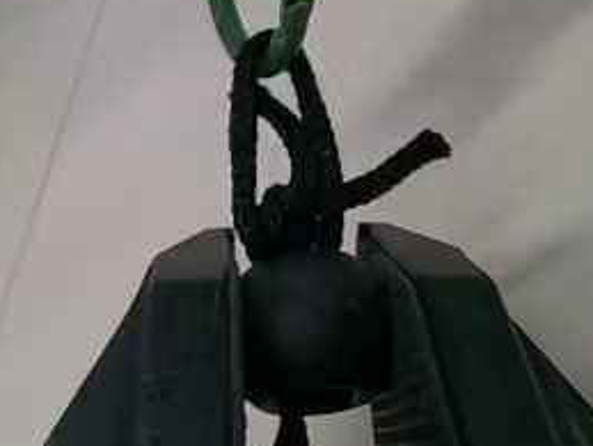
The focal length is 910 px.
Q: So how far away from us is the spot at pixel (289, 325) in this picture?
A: The depth is 9 centimetres.
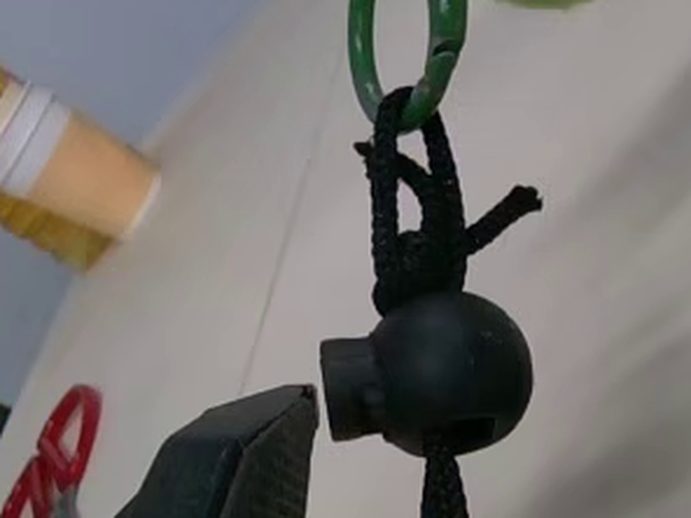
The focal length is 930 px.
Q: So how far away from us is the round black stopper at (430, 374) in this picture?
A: The depth is 9 centimetres.
